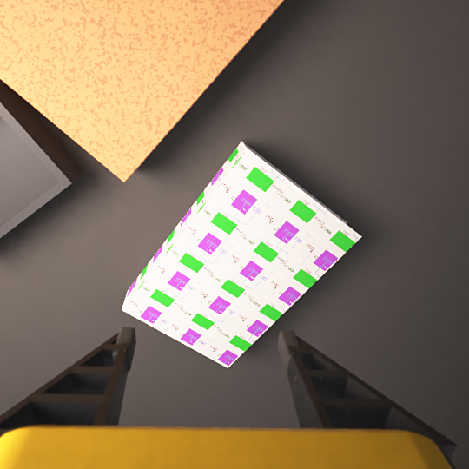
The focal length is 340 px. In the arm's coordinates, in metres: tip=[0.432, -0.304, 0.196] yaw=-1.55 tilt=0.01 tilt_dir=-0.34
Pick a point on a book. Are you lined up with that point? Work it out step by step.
Book: pixel (238, 259)
Spot straight below the gripper: (199, 191)
Error right in the image ≈ 0.038 m
Error up in the image ≈ -0.057 m
Image right, in the arm's axes = (cos(yaw), sin(yaw)) = (cos(-1.55), sin(-1.55)) = (0.021, -1.000)
Image up, in the arm's axes = (-sin(yaw), cos(yaw)) = (1.000, 0.021)
Move = error right × image right + error up × image up = 0.038 × (0.021, -1.000) + (-0.057) × (1.000, 0.021) = (-0.056, -0.039) m
Target = tip + move = (0.432, -0.304) + (-0.056, -0.039) = (0.376, -0.343) m
Length of the move = √((-0.056)² + (-0.039)²) = 0.068 m
Lined up (within 0.02 m)? 0.068 ≥ 0.02, so no
